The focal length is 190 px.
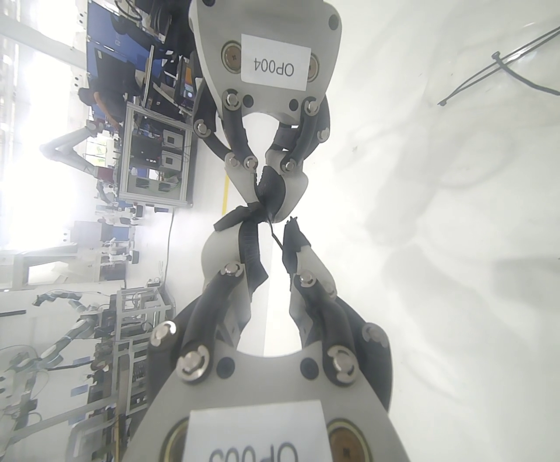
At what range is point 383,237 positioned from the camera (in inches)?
10.51

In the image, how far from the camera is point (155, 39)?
2942 millimetres

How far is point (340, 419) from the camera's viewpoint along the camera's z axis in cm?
5.1

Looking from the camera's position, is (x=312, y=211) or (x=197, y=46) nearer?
(x=197, y=46)

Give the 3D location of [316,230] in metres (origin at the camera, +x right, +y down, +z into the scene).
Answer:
(0.086, 0.002, 0.358)

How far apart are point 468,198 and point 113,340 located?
170.90 inches

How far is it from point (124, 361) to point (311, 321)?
4.17 meters

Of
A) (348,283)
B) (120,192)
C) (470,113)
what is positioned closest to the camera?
(470,113)

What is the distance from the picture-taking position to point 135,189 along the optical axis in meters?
2.70

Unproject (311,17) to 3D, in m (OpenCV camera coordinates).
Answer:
(0.020, -0.101, 0.093)

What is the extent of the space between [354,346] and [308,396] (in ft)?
0.08

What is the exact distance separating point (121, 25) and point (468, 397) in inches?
181.02

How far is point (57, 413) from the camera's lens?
3.08 metres

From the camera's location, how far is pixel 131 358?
2.92m

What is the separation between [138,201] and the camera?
110.13 inches

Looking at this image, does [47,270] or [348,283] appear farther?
[47,270]

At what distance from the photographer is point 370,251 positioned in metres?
0.28

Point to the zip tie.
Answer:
(276, 238)
